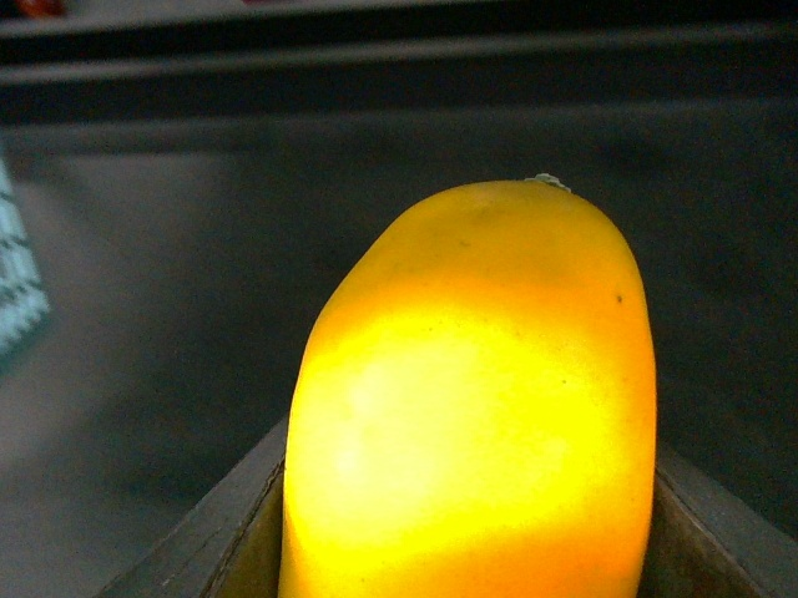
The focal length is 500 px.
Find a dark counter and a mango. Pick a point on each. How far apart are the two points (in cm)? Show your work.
Dark counter: at (161, 251), depth ~ 51.6 cm
Mango: at (474, 400), depth ~ 6.4 cm
Gap in the image plane ~ 26.8 cm
Depth gap = 51.6 - 6.4 = 45.2 cm
Straight-line distance = sqrt(gap in the image plane**2 + depth gap**2) = sqrt(26.8**2 + 45.2**2) = 52.5 cm
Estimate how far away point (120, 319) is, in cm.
47.9
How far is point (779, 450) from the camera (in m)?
0.333
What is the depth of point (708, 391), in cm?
36.0
